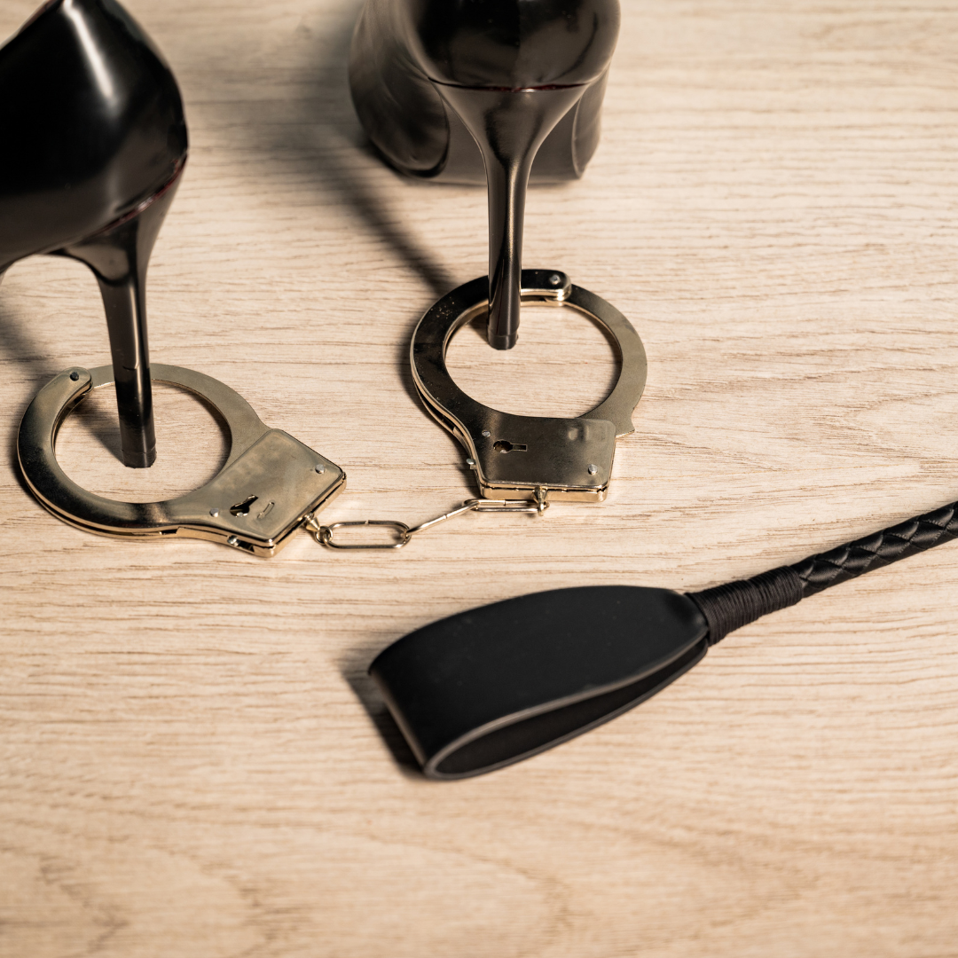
> Give me the width of the metal handcuffs, please.
7.5 centimetres
> Does a 7 centimetres opening suffice to grasp the crop leather paddle tip across its width? Yes or no?
Yes
> length the crop leather paddle tip please
9.2 centimetres
> Give me the longest visible dimension of the open handcuff ring at (204,513).
10.2 centimetres
